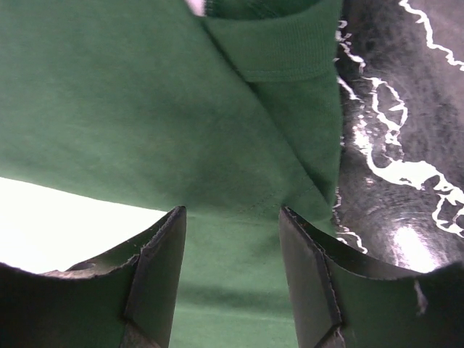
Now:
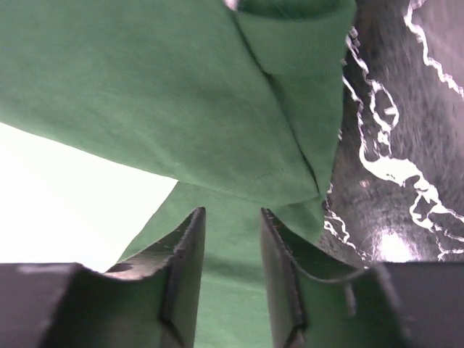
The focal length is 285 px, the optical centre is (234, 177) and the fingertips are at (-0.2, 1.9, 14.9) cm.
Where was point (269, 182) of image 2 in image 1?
[271, 206]
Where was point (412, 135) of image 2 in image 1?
[425, 132]
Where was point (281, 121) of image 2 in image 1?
[274, 133]
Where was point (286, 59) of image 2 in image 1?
[269, 64]
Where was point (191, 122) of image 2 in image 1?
[173, 147]
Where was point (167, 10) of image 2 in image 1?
[131, 27]
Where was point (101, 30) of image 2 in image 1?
[62, 59]
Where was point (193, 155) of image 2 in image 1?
[180, 184]
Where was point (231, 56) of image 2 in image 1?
[207, 68]
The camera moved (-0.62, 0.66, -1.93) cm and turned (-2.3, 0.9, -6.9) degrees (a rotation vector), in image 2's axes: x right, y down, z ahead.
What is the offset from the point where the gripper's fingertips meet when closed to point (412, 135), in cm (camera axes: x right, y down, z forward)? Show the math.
Match in image 1: (425, 132)
Lens distortion: small
Without the rotation = (425, 132) rotated by (2.3, -0.9, 6.9) degrees = (424, 144)
Disparity in x = 424 - 412 = 12 px
Pixels from centre = 424 - 234 = 190 px
Depth = (focal length * move right - pixels from centre * move ahead) / disparity = (285 * (-0.62) - 190 * (-1.93)) / 12 = (-176.7 - (-366.7)) / 12 = 190 / 12 = 15.8 cm
Right of the camera = (x - centre x) * depth / focal length = (412 - 234) * 15.8 / 285 = 9.9 cm
Down from the camera = (y - centre y) * depth / focal length = (135 - 177) * 15.8 / 285 = -2.3 cm
From the fingertips = (right, down, depth) - fingertips = (9.9, -2.3, 15.8) - (-0.2, 1.9, 14.9) = (10.1, -4.2, 0.9) cm
If I closed now, would that point be between the fingertips? no
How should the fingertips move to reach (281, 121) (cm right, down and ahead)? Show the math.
Match in image 1: (274, 133)
Lens distortion: small
Without the rotation = (274, 133) rotated by (2.3, -0.9, 6.9) degrees = (275, 126)
Disparity in x = 275 - 281 = -6 px, too small to triangulate
Depth ≈ 15.5 cm
Right of the camera = (x - centre x) * depth / focal length = (281 - 234) * 15.5 / 285 = 2.6 cm
Down from the camera = (y - centre y) * depth / focal length = (121 - 177) * 15.5 / 285 = -3.0 cm
From the fingertips = (right, down, depth) - fingertips = (2.6, -3.0, 15.5) - (-0.2, 1.9, 14.9) = (2.8, -4.9, 0.6) cm
If I closed now, would that point be between the fingertips? no
